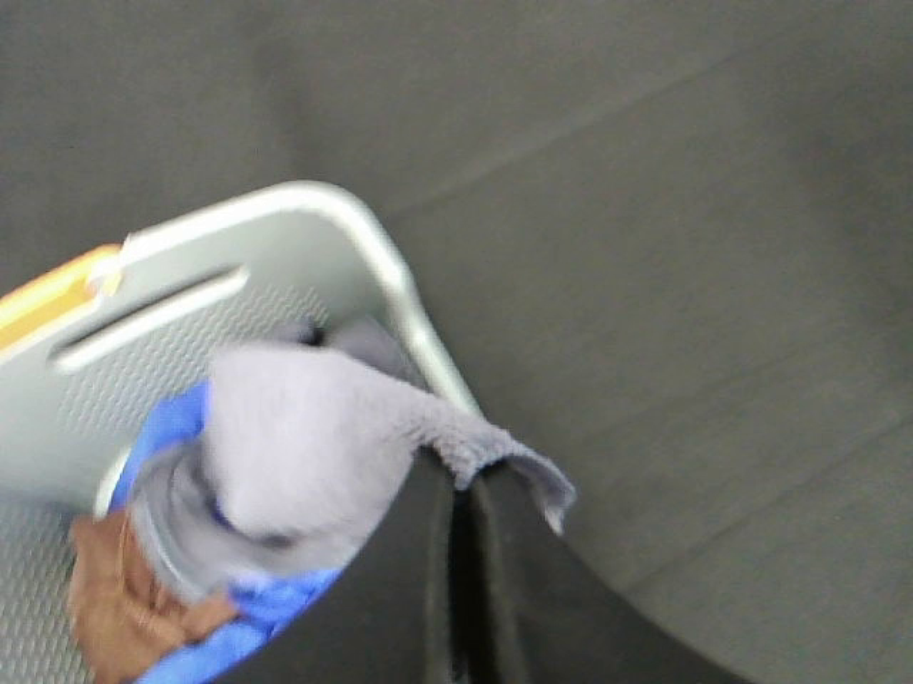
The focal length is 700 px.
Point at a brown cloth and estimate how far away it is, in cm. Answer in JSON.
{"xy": [121, 600], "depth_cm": 40.9}
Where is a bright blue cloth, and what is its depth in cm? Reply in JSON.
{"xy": [273, 614], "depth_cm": 40.4}
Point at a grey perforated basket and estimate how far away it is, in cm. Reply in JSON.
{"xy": [287, 207], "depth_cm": 37.3}
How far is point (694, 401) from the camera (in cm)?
50.5
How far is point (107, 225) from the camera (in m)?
0.59
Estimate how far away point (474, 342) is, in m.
0.53
